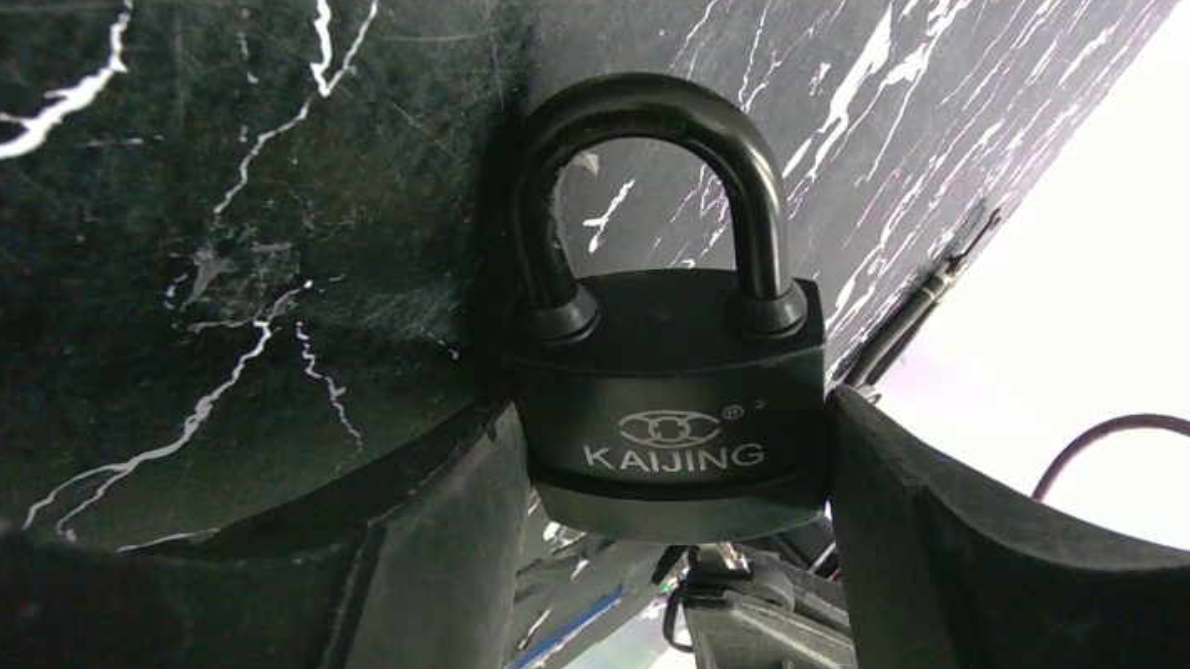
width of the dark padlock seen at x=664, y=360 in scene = 5.0 centimetres.
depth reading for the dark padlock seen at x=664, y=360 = 11.4 centimetres.
